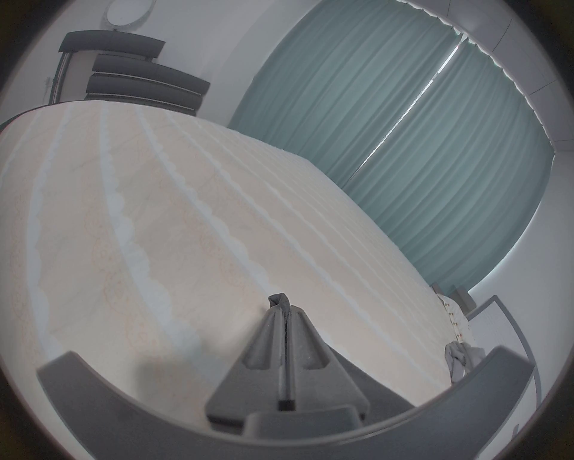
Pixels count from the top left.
Going by depth from the camera, is pixel 398,230 the nearer one relative to pixel 346,228?
No.
camera to pixel 402,216 distance pls
No need to be exact.
4 feet.
please estimate depth for pixel 216,113
No need to be exact.
5 feet.
Compare pixel 302,106 with pixel 256,122: which one is closer to the camera?
Pixel 302,106.
Pixel 395,168 is how far from the camera? No need to be exact.
4 feet.
